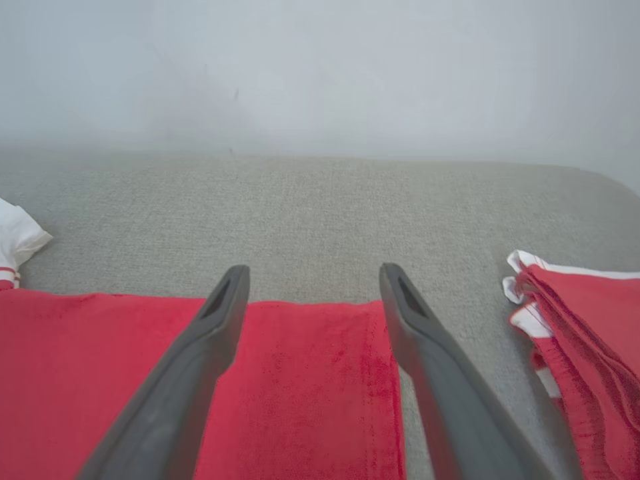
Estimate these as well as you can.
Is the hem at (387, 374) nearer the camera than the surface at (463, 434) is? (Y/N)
N
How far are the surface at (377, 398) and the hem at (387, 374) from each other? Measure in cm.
1.5 centimetres
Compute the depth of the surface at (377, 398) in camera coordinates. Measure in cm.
17.6 centimetres
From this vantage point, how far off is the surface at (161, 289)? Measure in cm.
22.9 centimetres
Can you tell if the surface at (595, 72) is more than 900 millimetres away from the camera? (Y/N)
N
